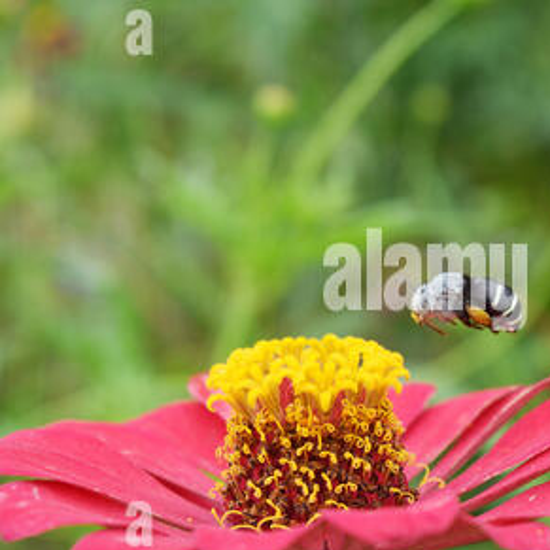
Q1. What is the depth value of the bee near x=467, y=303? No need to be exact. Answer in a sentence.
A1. It's about 175 millimetres away.

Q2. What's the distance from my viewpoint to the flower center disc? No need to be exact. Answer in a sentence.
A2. It's 171 millimetres away.

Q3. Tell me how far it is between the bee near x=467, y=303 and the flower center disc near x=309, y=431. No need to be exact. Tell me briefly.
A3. Just about 22 millimetres.

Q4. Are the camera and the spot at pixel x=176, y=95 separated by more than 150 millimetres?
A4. Yes.

